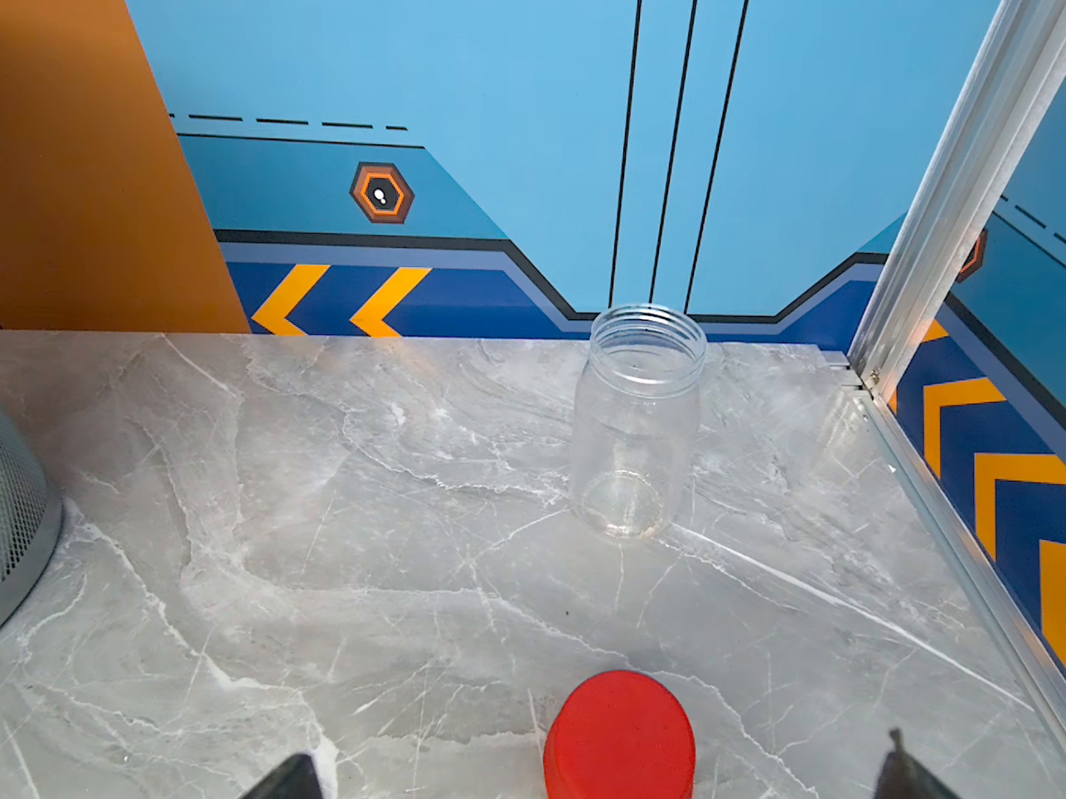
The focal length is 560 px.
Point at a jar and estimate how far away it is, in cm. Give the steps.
Pixel: (634, 433)
Edge pixels: (625, 537), (647, 304)
Size in the image = √((647 - 625)² + (537 - 304)²) = 234 px
Real size ≈ 13.8 cm
Depth = focal length × real size / size in the image = 560 × 13.8 / 234 = 33.0 cm
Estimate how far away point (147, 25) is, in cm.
35.4
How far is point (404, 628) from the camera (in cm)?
31.3
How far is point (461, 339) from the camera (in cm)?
50.0
